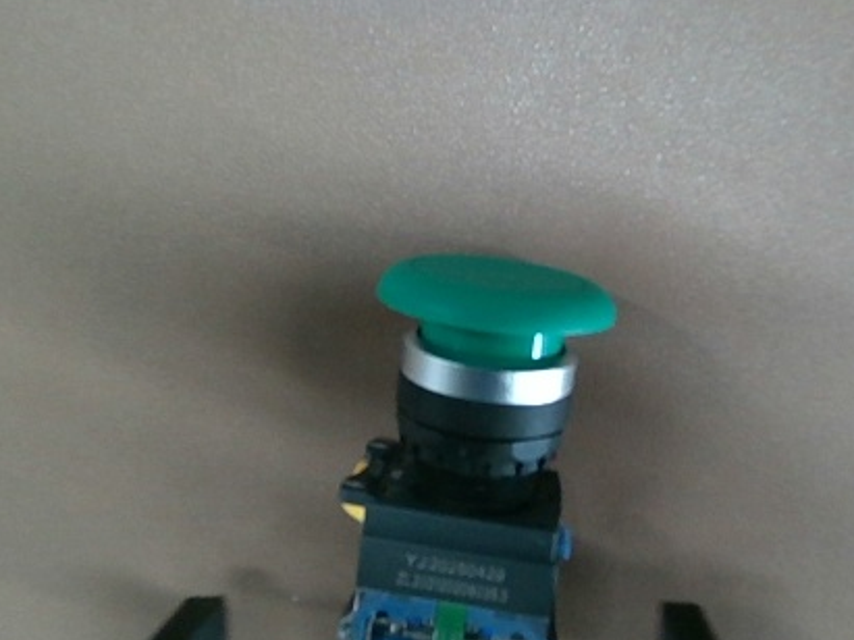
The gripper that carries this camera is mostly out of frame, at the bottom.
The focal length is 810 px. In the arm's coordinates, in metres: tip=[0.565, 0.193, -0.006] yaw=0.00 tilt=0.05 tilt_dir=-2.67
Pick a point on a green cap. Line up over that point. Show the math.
Green cap: at (487, 310)
Spot straight below the gripper: (451, 628)
Gap right in the image ≈ 0.010 m
Gap up in the image ≈ 0.069 m
Image right, in the arm's axes = (cos(yaw), sin(yaw)) = (cos(0.00), sin(0.00)) = (1.000, 0.000)
Image up, in the arm's axes = (-sin(yaw), cos(yaw)) = (0.000, 1.000)
Move = gap right × image right + gap up × image up = 0.010 × (1.000, 0.000) + 0.069 × (0.000, 1.000) = (0.010, 0.069) m
Target = tip + move = (0.565, 0.193) + (0.010, 0.069) = (0.575, 0.262) m
Distance to move = √(0.010² + 0.069²) = 0.070 m
Lined up before moving (within 0.02 m)? 0.070 ≥ 0.02, so no
